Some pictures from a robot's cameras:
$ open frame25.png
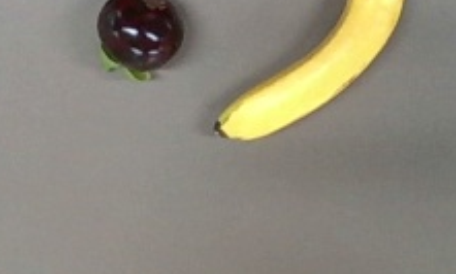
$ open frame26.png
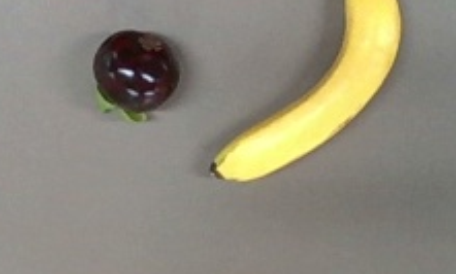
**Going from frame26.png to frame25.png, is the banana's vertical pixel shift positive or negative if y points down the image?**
negative

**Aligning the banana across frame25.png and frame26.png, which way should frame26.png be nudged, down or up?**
up

